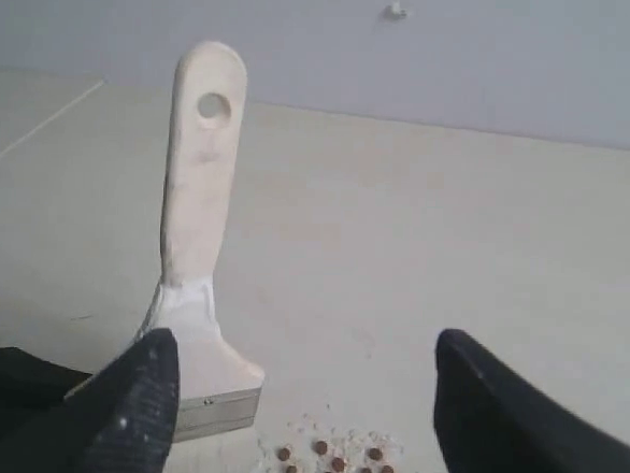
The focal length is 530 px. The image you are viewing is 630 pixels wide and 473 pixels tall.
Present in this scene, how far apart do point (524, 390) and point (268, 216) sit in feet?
1.417

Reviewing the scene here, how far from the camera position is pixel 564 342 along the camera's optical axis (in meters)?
0.365

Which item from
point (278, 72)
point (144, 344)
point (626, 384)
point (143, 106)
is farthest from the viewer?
point (143, 106)

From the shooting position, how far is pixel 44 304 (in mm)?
491

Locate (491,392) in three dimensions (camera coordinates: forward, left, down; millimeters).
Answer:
(92, -30, 27)

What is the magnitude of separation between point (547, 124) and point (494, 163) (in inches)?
2.67

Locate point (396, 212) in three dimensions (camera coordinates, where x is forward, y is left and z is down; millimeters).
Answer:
(486, -74, -22)

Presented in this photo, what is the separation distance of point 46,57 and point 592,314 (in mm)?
846

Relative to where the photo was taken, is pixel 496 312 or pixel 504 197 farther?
pixel 504 197

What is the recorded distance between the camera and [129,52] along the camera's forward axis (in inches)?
28.83

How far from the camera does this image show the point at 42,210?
0.601 meters

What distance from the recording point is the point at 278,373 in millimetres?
391

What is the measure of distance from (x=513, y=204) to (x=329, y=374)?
0.221 meters

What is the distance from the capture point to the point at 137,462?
0.286 ft

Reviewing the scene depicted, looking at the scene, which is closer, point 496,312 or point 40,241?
point 496,312

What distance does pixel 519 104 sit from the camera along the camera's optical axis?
513mm

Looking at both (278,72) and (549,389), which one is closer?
(549,389)

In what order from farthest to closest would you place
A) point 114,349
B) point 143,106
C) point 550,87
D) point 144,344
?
point 143,106 > point 550,87 > point 114,349 > point 144,344

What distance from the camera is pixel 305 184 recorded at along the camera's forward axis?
540 mm

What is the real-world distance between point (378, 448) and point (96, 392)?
0.280 m

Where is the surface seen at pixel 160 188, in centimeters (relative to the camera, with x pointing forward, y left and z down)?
(58.6, 17.2, -5.3)

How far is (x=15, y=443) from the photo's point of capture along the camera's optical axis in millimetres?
76

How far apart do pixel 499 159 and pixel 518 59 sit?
91 millimetres
